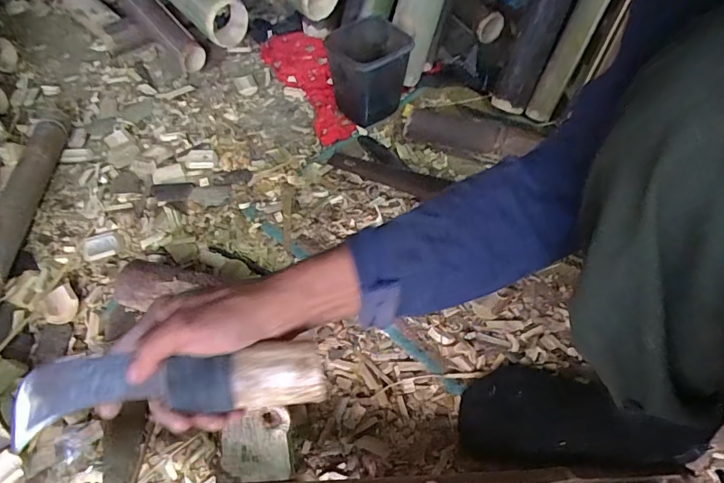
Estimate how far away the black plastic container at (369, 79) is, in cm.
77.3
